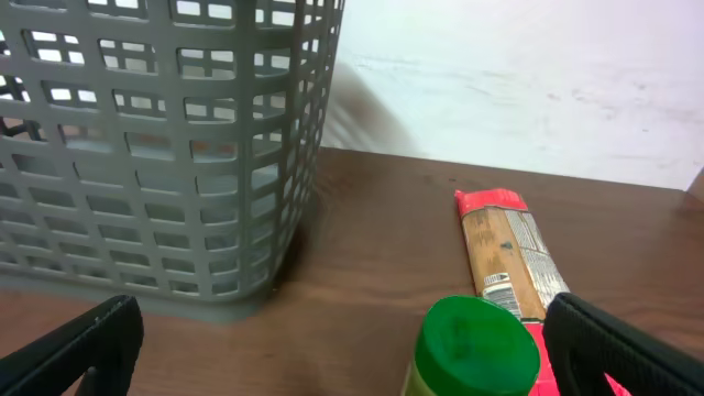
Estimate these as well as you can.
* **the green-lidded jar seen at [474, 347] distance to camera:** 14 centimetres
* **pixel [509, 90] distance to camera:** 56 centimetres
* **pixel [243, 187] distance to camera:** 21 centimetres
